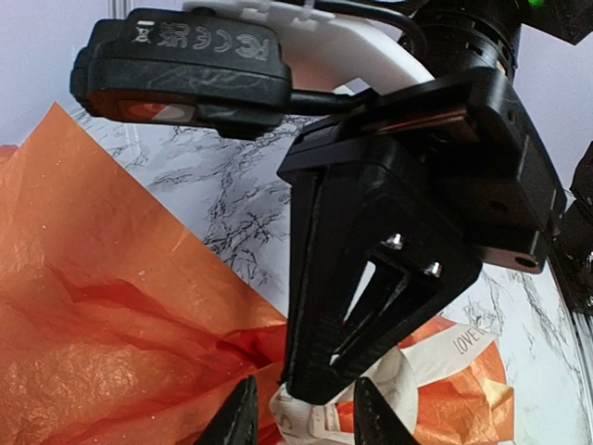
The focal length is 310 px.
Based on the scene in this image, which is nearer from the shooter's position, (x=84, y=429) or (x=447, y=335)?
(x=84, y=429)

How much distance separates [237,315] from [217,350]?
30mm

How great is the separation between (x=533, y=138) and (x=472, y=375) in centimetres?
12.8

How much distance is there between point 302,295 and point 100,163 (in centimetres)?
13.4

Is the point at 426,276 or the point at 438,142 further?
the point at 426,276

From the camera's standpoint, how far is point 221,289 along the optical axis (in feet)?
0.479

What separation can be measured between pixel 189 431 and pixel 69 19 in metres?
0.581

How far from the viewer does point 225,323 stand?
14.2 cm

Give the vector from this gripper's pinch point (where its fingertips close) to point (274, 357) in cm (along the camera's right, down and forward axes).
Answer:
(-1.6, 1.5, 6.4)

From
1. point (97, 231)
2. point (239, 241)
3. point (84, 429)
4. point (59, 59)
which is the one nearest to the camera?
point (84, 429)

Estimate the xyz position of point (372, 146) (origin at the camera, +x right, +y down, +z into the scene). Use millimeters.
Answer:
(19, -22, 79)

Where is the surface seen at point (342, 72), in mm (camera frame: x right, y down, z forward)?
(12, -46, 84)

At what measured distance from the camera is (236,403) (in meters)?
0.075

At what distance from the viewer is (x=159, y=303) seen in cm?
14.0

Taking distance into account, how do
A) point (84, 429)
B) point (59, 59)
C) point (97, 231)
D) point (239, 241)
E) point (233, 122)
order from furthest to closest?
point (59, 59) → point (239, 241) → point (97, 231) → point (84, 429) → point (233, 122)

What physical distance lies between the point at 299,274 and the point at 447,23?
0.367ft

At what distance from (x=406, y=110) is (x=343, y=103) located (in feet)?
0.066

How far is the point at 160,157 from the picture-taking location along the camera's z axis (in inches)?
12.56

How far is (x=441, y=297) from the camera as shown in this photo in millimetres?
101

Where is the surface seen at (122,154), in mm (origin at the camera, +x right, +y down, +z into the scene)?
(-209, -87, 316)

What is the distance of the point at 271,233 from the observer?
0.855ft

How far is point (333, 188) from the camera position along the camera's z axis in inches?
3.49

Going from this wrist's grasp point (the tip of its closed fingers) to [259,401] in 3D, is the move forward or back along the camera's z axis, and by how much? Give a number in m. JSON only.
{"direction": "forward", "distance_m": 0.032}

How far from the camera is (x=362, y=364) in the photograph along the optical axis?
0.334ft

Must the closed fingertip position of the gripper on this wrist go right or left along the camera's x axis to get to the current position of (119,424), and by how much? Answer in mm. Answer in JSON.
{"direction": "left", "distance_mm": 81}

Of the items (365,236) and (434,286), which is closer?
(365,236)

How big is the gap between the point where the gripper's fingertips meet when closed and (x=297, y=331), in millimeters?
21
